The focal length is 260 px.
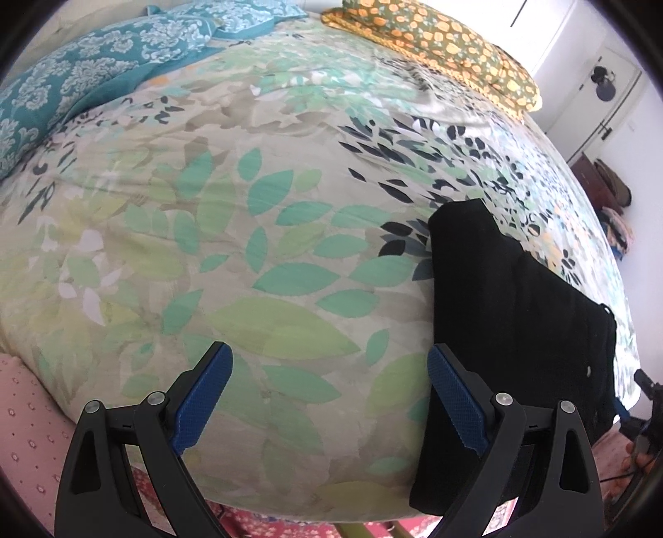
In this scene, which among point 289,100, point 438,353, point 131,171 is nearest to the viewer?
point 438,353

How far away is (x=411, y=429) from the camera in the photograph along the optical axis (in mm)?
143

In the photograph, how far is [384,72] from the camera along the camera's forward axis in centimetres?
49.5

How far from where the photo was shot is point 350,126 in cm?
31.6

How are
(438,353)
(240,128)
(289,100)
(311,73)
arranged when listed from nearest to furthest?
1. (438,353)
2. (240,128)
3. (289,100)
4. (311,73)

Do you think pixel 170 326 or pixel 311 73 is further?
pixel 311 73

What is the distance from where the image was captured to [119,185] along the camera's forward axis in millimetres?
181

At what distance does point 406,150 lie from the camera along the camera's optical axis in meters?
0.322

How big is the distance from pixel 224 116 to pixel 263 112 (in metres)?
0.053

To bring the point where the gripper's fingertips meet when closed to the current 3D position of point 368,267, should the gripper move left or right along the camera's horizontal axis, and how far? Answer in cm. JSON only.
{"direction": "right", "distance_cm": 3.2}

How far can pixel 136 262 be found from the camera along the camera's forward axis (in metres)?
0.154

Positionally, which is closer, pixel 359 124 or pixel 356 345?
pixel 356 345

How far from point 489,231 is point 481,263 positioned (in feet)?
0.129

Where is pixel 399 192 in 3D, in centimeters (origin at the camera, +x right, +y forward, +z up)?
(7.7, 26.1, 8.9)

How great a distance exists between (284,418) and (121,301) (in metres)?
0.138

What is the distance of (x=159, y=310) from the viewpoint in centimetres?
14.3

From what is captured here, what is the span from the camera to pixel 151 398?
0.203 ft

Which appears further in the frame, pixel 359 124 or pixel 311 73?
pixel 311 73

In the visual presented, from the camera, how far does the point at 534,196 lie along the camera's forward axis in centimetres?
38.8

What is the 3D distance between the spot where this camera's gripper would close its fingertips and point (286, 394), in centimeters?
4.6

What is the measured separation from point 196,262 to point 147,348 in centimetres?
7.2

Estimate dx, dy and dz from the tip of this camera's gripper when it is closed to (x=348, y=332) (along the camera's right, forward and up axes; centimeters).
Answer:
(1.4, 4.0, -0.5)

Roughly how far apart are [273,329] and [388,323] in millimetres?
82

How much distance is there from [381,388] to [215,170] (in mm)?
234

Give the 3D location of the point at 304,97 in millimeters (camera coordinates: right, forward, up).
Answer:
(-37, 329, 275)

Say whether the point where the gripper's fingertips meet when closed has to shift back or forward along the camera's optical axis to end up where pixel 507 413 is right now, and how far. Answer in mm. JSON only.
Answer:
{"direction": "back", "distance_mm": 75}

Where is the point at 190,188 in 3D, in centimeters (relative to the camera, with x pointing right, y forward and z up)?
(-12.5, 19.8, 7.7)
